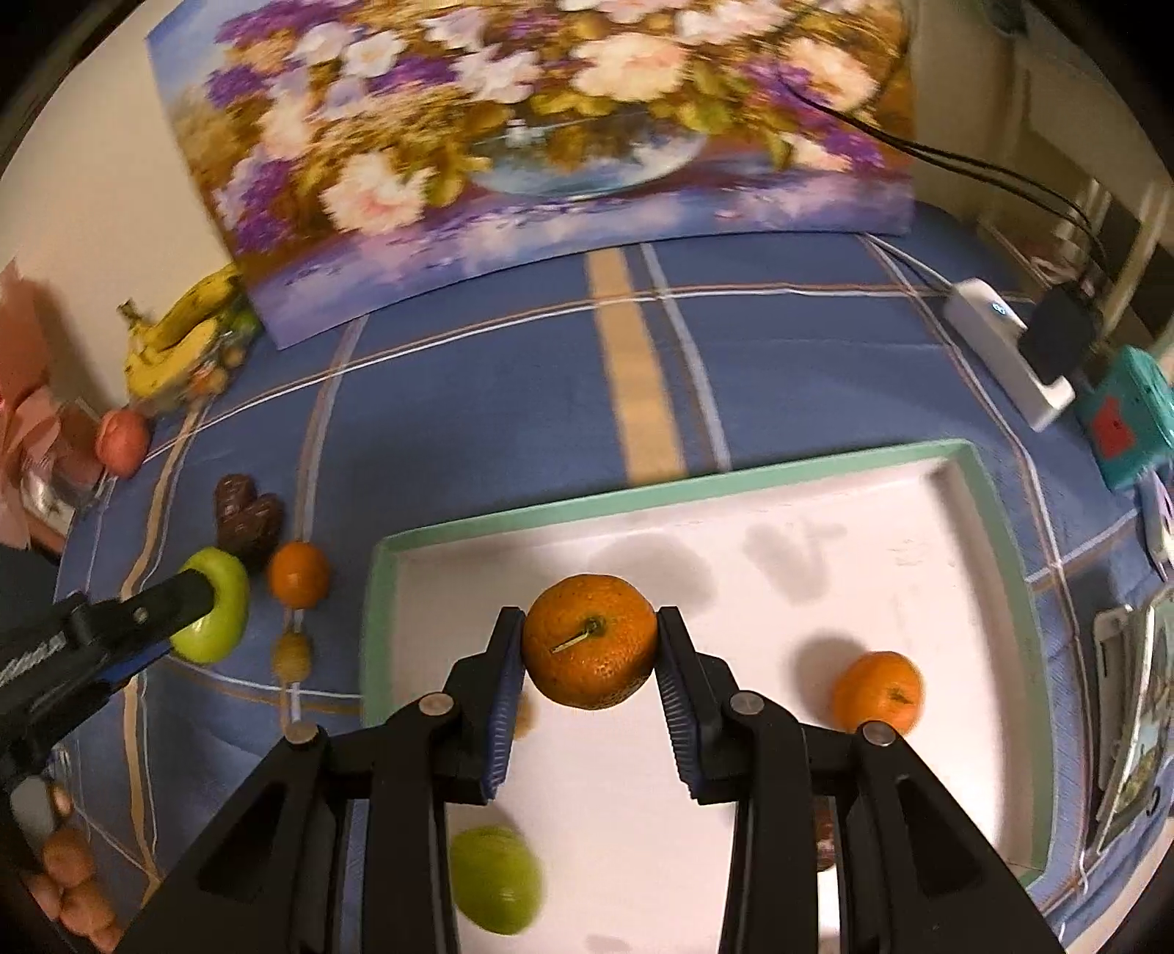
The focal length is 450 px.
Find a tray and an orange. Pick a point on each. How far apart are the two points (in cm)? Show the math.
Tray: pixel (660, 488), depth: about 17.8 cm
Orange: pixel (591, 650), depth: about 9.5 cm
Gap in the image plane: about 4.8 cm
Depth gap = 17.8 - 9.5 = 8.3 cm
Straight-line distance = sqrt(gap in the image plane^2 + depth gap^2) = sqrt(4.8^2 + 8.3^2) = 9.6 cm
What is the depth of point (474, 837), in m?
0.129
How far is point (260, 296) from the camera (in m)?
0.286
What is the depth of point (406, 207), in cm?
25.9
